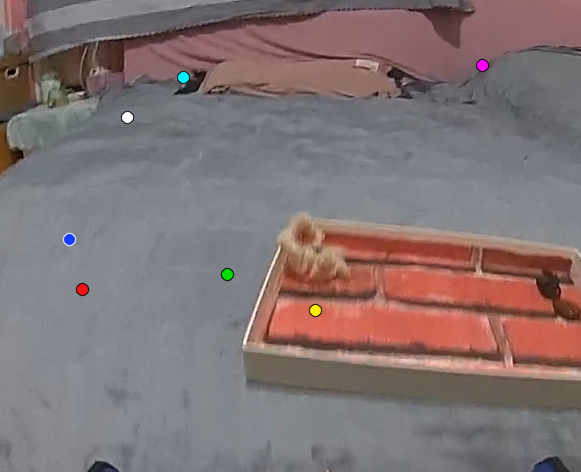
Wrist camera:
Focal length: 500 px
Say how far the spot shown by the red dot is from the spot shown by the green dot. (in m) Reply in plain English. ~0.152 m
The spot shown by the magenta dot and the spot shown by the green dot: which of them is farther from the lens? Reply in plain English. The farther one is the spot shown by the magenta dot.
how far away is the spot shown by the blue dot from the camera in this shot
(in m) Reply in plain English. It's about 0.580 m away.
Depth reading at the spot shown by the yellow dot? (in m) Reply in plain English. The depth is 0.439 m.
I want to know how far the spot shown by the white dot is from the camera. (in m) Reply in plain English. I'd estimate 1.235 m.
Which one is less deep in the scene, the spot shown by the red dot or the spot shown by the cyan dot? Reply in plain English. The spot shown by the red dot is the nearer one.
